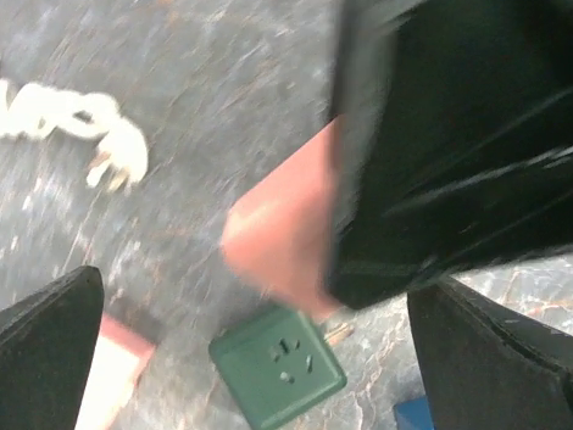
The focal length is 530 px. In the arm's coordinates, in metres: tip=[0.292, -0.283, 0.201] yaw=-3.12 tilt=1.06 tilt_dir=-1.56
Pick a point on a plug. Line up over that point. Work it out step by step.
Plug: pixel (274, 359)
Going straight down, the gripper lands at: (252, 278)
Gap right in the picture ≈ 0.011 m
Gap up in the picture ≈ -0.035 m
Picture right, in the arm's axes = (cos(yaw), sin(yaw)) = (cos(-3.12), sin(-3.12)) = (-1.000, -0.022)
Picture up, in the arm's axes = (-sin(yaw), cos(yaw)) = (0.022, -1.000)
Move = gap right × picture right + gap up × picture up = 0.011 × (-1.000, -0.022) + (-0.035) × (0.022, -1.000) = (-0.012, 0.035) m
Goal = tip + move = (0.292, -0.283) + (-0.012, 0.035) = (0.280, -0.248) m
Distance to move = √((-0.012)² + 0.035²) = 0.037 m
Lined up to begin with (within 0.02 m)? 0.037 ≥ 0.02, so no
